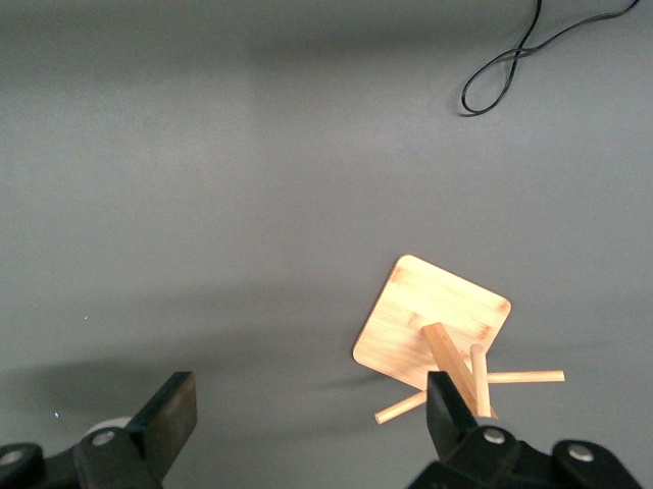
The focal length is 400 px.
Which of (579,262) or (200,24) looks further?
(579,262)

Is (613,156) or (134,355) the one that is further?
(134,355)

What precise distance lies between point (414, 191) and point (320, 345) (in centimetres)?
24.2

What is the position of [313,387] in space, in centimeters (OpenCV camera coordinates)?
(-2.2, 19.8, 55.1)

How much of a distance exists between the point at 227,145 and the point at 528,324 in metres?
0.46

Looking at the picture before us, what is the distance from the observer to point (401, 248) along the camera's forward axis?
1.680 ft

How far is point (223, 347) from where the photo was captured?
545 mm

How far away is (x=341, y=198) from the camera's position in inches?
19.84

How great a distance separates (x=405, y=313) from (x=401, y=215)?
0.419 ft

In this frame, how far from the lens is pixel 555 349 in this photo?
0.53m

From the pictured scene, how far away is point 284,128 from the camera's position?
0.49m

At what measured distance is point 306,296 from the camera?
0.53 meters

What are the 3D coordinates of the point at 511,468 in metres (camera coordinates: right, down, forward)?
(0.044, 0.054, 0.094)

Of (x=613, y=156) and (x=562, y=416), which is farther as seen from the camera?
(x=562, y=416)

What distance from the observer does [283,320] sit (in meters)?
0.54

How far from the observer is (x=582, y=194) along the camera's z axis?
19.38 inches

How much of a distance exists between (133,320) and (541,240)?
55.6cm

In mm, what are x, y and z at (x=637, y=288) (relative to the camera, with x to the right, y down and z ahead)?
(402, 56, 511)

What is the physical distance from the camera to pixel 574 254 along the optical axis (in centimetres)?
50.5

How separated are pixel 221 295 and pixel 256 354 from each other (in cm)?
9.4

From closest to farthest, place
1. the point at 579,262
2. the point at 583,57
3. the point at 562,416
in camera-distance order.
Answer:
the point at 583,57
the point at 579,262
the point at 562,416

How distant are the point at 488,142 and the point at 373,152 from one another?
14.1cm

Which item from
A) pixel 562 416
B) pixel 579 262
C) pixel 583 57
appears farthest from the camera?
pixel 562 416
